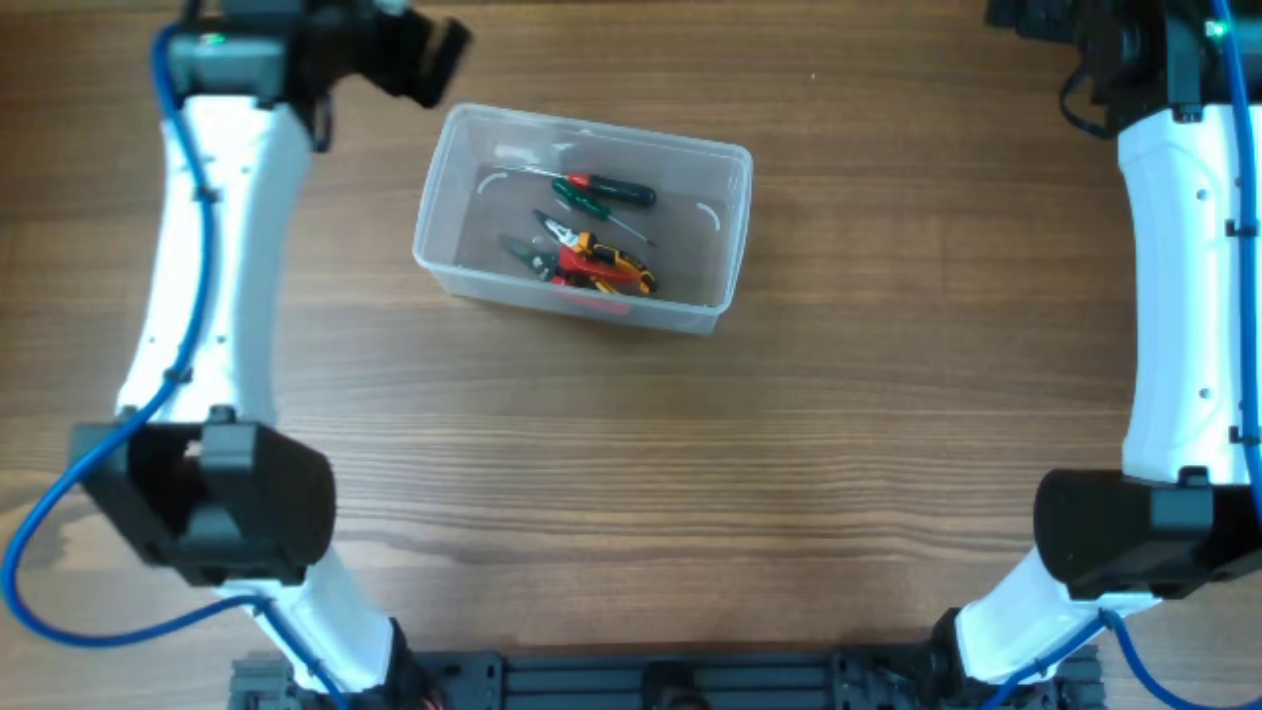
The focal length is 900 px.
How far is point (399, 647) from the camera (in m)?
0.704
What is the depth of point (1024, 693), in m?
0.679
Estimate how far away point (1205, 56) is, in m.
0.424
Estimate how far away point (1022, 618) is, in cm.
59.4
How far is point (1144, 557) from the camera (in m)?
0.444
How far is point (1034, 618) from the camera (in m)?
0.577
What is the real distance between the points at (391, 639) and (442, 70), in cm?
43.4
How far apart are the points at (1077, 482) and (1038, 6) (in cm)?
32.1
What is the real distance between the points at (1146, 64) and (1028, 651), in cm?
38.6
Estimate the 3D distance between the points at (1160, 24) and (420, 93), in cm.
48.7
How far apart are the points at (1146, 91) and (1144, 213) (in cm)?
6.0
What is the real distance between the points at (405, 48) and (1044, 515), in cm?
52.6
